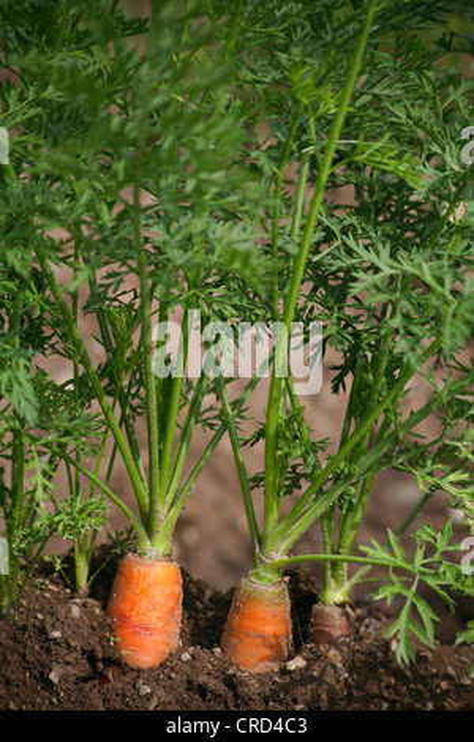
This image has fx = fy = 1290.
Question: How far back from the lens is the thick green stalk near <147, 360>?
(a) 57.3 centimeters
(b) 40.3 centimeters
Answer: a

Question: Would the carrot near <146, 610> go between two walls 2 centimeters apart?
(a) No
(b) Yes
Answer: a

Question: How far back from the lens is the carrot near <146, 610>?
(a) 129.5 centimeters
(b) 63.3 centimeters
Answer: b

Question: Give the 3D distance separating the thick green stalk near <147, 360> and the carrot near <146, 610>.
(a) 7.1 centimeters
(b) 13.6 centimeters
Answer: b

